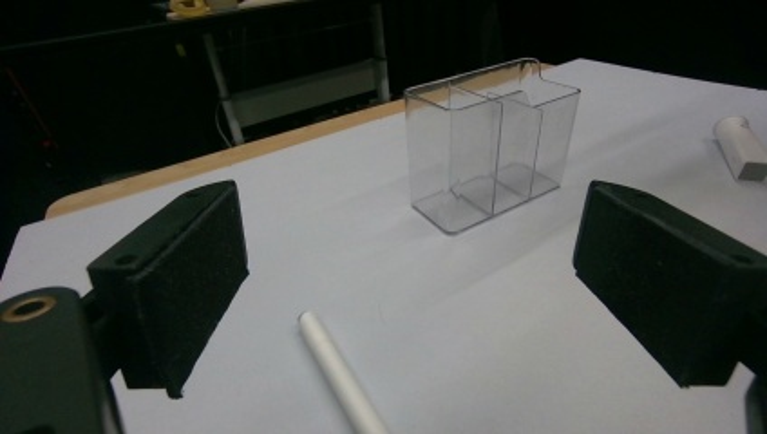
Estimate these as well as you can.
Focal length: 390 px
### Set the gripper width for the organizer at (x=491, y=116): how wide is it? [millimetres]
133

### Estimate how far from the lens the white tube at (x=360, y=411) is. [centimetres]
19.0

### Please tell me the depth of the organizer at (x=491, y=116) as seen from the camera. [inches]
10.6

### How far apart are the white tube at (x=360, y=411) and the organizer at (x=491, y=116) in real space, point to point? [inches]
7.9

